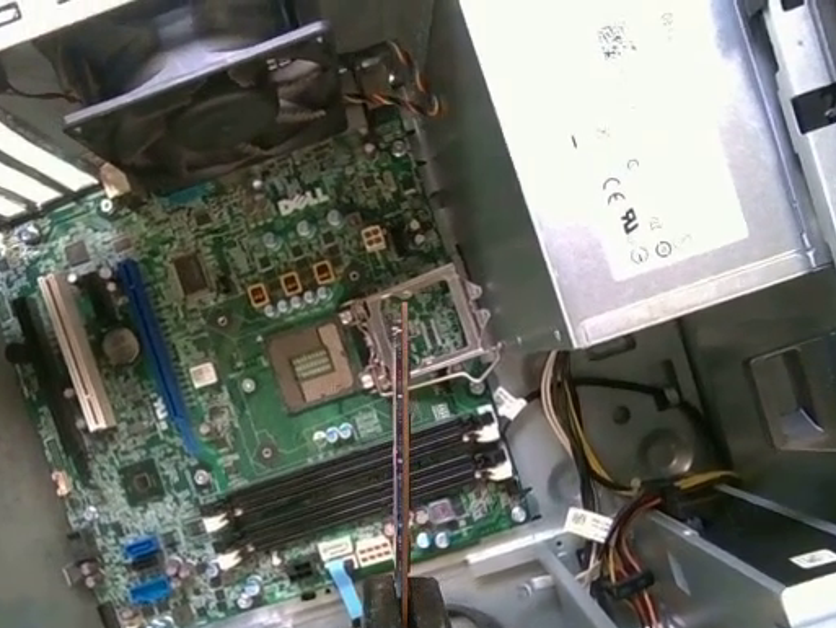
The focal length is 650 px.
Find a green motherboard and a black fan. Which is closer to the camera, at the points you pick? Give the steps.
Green motherboard: pixel (230, 366), depth ≈ 34.9 cm
Black fan: pixel (201, 93), depth ≈ 22.0 cm
Depths: 22.0 < 34.9
Answer: black fan
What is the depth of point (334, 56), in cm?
21.8
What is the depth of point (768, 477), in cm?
28.9
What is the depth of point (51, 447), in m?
0.357
